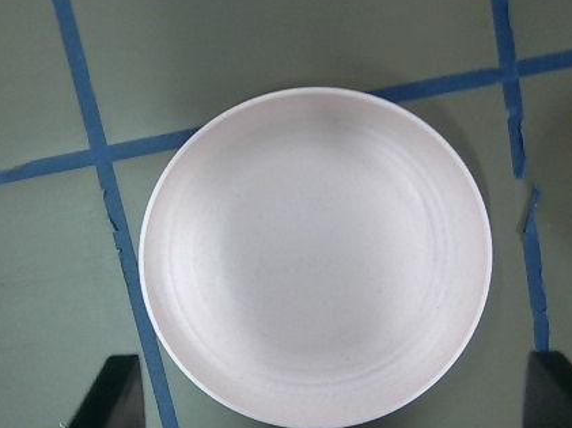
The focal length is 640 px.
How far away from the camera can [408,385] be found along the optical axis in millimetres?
376

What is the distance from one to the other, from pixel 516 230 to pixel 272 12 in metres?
0.19

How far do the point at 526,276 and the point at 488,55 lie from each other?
0.14 meters

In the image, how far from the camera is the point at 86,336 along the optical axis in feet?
1.29

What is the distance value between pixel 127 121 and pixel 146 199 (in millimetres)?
46

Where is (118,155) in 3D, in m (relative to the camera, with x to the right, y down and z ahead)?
(-0.098, -0.034, 0.373)

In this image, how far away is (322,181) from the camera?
0.37m

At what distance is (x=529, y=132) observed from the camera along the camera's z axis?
373mm

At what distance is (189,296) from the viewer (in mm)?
379

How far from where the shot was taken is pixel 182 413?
404 millimetres

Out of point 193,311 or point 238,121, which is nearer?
point 238,121

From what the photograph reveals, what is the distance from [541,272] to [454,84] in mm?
127

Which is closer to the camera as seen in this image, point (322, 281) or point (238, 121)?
point (238, 121)

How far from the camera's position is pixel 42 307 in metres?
0.39

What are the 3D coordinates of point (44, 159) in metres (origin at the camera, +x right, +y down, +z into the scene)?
(-0.142, -0.032, 0.372)

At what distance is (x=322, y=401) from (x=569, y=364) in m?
0.27

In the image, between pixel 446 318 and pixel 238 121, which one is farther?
pixel 446 318

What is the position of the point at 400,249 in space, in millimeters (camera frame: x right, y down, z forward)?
(68, 21, 381)

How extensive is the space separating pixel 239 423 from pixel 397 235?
0.16 metres

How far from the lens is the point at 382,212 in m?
0.38

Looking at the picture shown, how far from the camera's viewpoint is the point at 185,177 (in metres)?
0.36
